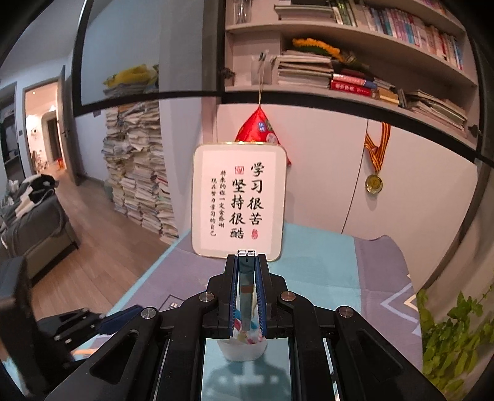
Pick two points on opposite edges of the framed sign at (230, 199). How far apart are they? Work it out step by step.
Physical span ≈ 19.1 cm
Opposite edges: (192, 197), (284, 202)
Span in pixels = √((284 - 192)² + (202 - 197)²) = 92 px
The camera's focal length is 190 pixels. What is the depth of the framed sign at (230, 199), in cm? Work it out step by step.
Distance from the camera = focal length × physical span / span in pixels = 190 × 19.1 / 92 = 39.4 cm
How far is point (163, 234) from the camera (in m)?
1.216
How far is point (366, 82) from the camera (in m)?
0.391
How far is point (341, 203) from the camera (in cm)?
60.3
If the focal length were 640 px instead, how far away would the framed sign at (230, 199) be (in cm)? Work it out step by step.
Distance from the camera = focal length × physical span / span in pixels = 640 × 19.1 / 92 = 132.9 cm
